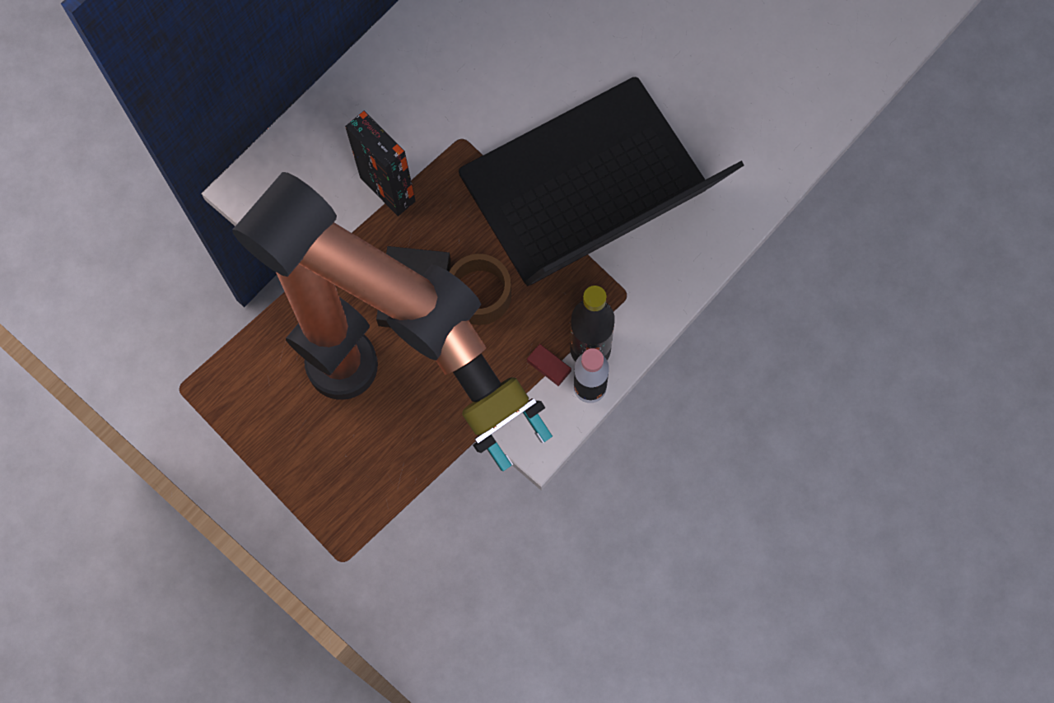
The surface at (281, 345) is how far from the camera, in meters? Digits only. 2.25
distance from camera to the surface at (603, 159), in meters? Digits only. 2.32
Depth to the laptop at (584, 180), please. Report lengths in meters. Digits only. 2.31
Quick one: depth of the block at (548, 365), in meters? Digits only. 2.22
